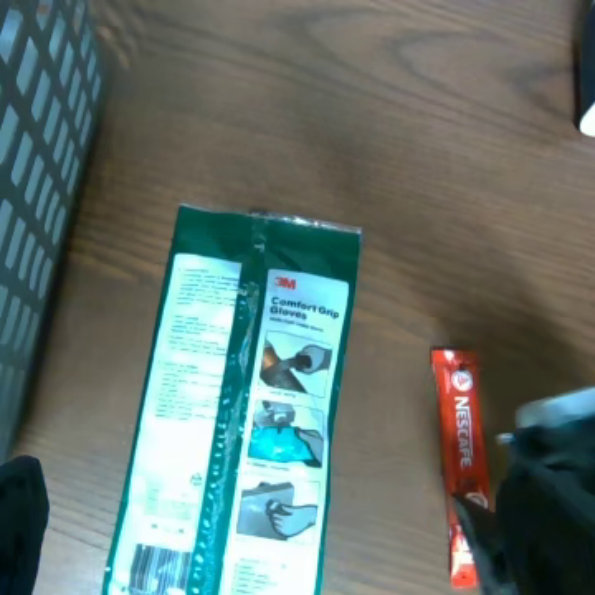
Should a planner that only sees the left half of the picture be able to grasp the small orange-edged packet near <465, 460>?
No.
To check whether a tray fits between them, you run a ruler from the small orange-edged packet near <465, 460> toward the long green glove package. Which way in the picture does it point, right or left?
Left.
